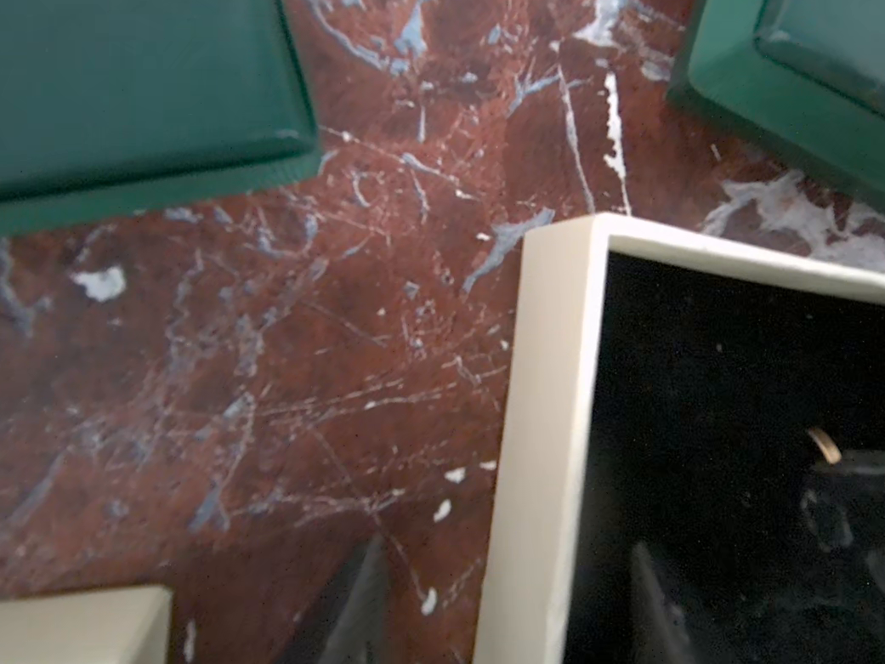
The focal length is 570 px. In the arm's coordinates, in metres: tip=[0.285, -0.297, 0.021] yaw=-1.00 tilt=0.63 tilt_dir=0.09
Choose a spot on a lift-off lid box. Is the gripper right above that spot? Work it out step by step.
Lift-off lid box: pixel (549, 405)
Spot straight below the gripper: (513, 574)
Error right in the picture: about 0.002 m
Error up in the picture: about 0.027 m
Picture right, in the arm's axes = (cos(yaw), sin(yaw)) = (cos(-1.00), sin(-1.00)) = (0.540, -0.841)
Picture up, in the arm's axes = (-sin(yaw), cos(yaw)) = (0.841, 0.540)
Move = error right * picture right + error up * picture up = 0.002 * (0.540, -0.841) + 0.027 * (0.841, 0.540) = (0.024, 0.013) m
New position = tip + move = (0.285, -0.297) + (0.024, 0.013) = (0.309, -0.284) m
Distance to move = sqrt(0.024^2 + 0.013^2) = 0.027 m
Lined up (within 0.02 m)? 0.027 >= 0.02, so no
